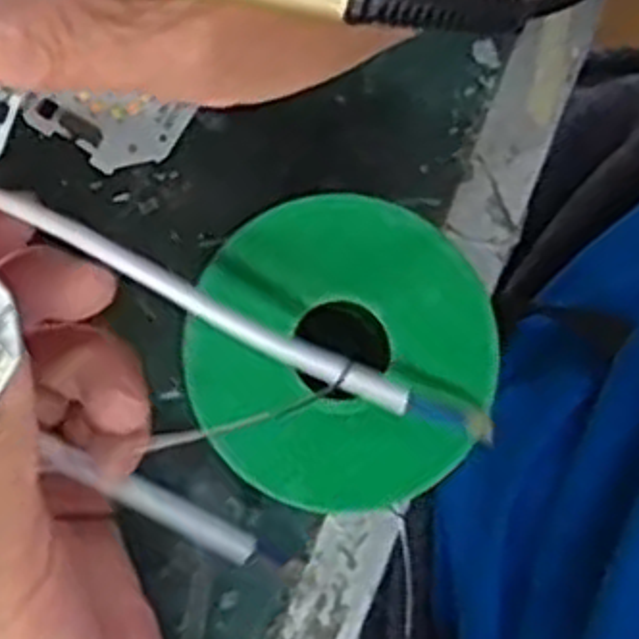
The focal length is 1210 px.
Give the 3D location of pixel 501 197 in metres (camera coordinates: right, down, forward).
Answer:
(0.051, -0.035, 0.345)

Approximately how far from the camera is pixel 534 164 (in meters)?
0.347

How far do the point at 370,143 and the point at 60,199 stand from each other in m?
0.088

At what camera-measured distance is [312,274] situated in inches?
10.72

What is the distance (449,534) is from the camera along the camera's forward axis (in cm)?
46.3

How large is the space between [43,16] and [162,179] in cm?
12.3

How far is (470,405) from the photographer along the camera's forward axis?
0.271m

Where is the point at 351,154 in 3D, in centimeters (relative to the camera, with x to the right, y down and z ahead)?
(0.9, -4.6, 34.2)

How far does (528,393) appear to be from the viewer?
0.435 metres

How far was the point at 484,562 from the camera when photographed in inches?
17.50

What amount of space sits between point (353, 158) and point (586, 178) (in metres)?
0.175

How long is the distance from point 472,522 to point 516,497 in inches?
1.02

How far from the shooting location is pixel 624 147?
49.4 centimetres

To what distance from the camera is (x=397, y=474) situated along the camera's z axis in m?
0.266

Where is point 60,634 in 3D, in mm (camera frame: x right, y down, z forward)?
(-52, 63, 249)

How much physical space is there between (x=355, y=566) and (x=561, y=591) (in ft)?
0.252

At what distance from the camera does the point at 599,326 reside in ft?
1.377

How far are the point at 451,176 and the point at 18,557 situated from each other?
0.167 meters
